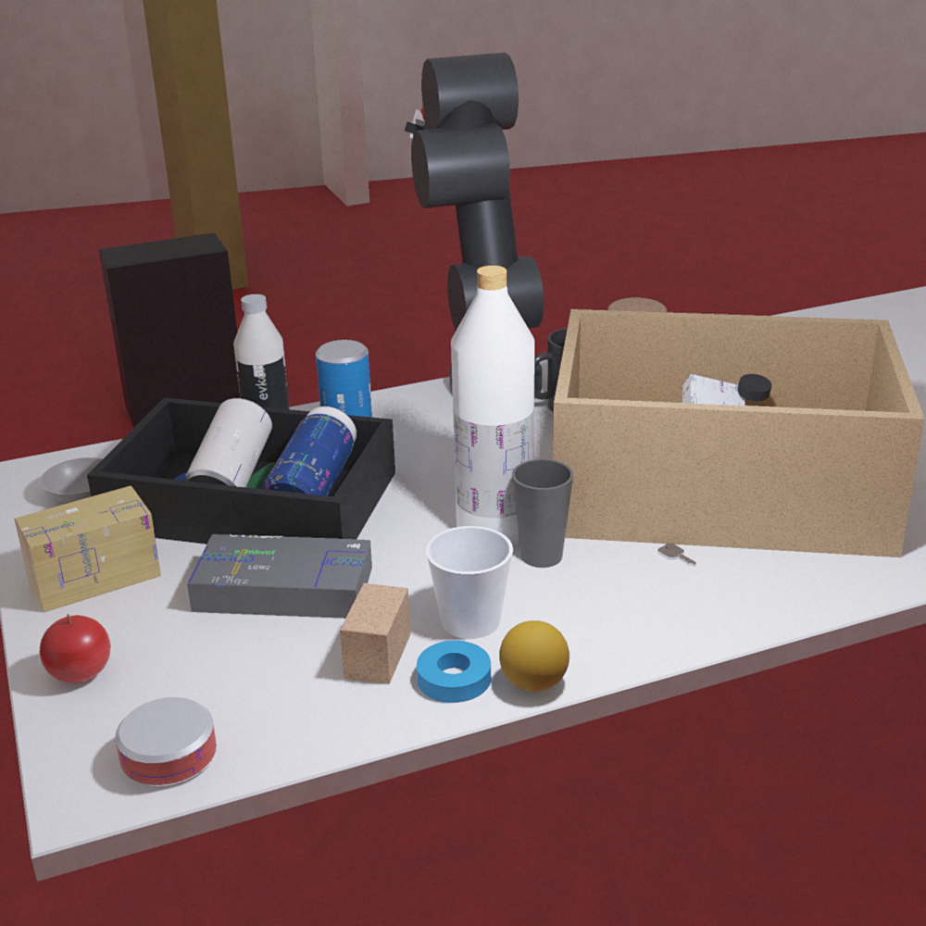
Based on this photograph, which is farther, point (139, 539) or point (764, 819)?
point (764, 819)

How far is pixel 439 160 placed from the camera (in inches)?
62.52

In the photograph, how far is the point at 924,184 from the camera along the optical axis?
455.7 centimetres

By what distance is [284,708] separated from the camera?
1.188m

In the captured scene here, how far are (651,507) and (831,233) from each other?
3.007m

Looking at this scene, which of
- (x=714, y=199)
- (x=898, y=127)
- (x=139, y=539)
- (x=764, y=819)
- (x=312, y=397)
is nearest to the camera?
(x=139, y=539)

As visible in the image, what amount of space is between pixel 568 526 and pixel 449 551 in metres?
0.186

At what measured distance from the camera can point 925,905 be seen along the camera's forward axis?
174.3cm

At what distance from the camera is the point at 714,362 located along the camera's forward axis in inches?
61.82

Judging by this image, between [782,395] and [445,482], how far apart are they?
433mm

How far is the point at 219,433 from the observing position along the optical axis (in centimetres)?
144.3

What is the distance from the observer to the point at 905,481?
1339 millimetres

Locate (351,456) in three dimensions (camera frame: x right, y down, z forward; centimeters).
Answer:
(-13.7, -0.9, 156.3)

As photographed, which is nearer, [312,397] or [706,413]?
[706,413]

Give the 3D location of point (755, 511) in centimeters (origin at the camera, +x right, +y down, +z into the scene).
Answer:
(31.8, 5.3, 138.2)

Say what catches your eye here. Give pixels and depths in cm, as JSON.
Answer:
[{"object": "key", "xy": [674, 554], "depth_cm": 139.4}, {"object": "can", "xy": [231, 444], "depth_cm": 143.3}]

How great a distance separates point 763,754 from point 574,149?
3.307 metres

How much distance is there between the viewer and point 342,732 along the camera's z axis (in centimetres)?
115.7
